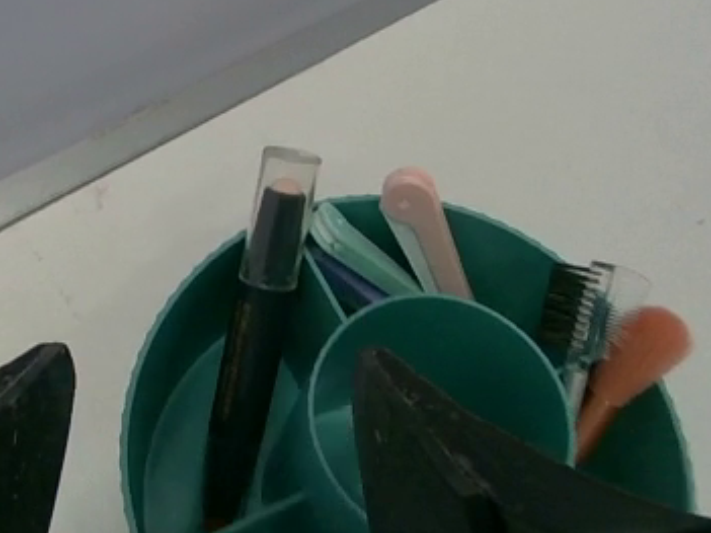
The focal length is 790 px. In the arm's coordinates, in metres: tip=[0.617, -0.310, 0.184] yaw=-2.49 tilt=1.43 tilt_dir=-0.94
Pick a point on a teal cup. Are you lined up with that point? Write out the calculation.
Teal cup: at (179, 473)
Going straight down, the gripper lands at: (185, 520)
Error right in the image ≈ -0.003 m
Error up in the image ≈ 0.015 m
Image right, in the arm's axes = (cos(yaw), sin(yaw)) = (cos(-2.49), sin(-2.49)) = (-0.795, -0.606)
Image up, in the arm's axes = (-sin(yaw), cos(yaw)) = (0.606, -0.795)
Move = error right · image right + error up · image up = -0.003 · (-0.795, -0.606) + 0.015 · (0.606, -0.795) = (0.011, -0.010) m
New position = tip + move = (0.617, -0.310) + (0.011, -0.010) = (0.628, -0.320) m
Distance to move = √(0.011² + (-0.010)²) = 0.015 m
Lined up (within 0.02 m)? 0.015 < 0.02, so yes
